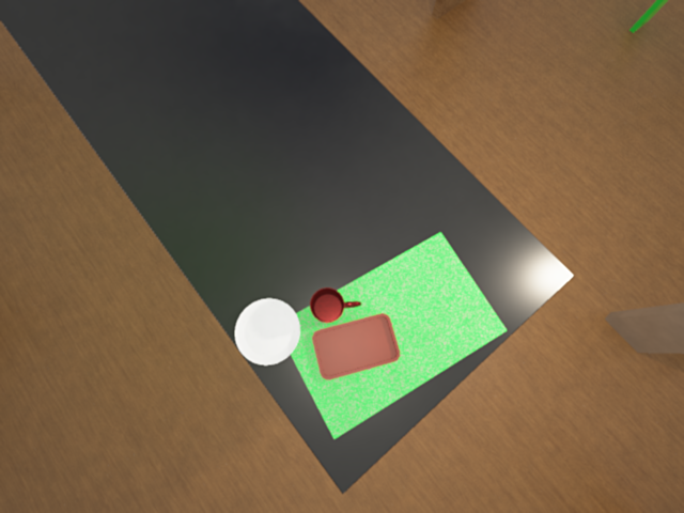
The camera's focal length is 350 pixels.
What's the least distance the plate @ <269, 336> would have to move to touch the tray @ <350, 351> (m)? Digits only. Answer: 0.03
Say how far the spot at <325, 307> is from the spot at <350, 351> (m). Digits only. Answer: 0.11
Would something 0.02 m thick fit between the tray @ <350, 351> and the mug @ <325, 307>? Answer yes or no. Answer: no
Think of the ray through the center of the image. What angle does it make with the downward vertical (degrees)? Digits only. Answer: 15
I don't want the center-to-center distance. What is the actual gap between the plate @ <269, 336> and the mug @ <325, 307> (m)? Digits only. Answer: 0.04
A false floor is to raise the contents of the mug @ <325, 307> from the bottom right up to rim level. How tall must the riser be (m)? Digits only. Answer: 0.06
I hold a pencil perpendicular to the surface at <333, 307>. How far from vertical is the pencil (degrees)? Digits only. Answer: 1
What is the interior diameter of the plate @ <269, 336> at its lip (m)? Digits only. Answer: 0.13
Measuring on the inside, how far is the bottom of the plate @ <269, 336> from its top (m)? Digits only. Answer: 0.01
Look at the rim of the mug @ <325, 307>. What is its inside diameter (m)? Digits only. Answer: 0.07
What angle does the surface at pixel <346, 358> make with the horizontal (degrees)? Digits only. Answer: 0
